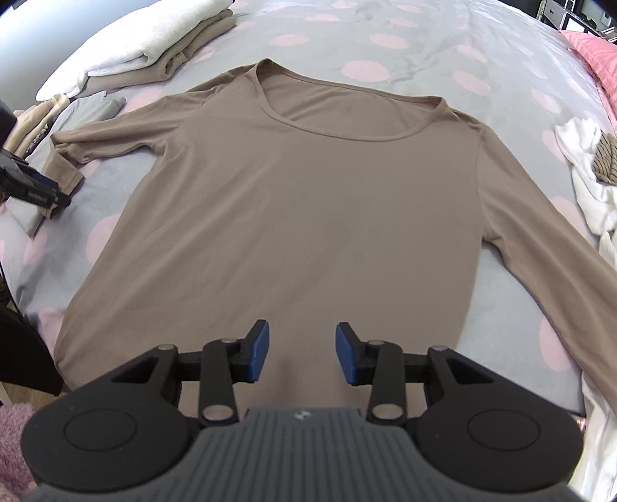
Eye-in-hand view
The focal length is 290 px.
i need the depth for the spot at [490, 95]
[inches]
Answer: Around 13.3 inches.
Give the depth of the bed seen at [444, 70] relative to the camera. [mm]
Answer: I'd estimate 367 millimetres.
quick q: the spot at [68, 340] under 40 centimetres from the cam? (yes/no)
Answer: yes
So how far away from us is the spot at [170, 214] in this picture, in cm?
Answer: It's 26.9 centimetres away.
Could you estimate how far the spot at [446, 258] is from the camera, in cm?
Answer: Roughly 23.3 centimetres from the viewpoint.
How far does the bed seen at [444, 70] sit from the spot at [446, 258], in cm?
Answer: Around 36.1 centimetres.
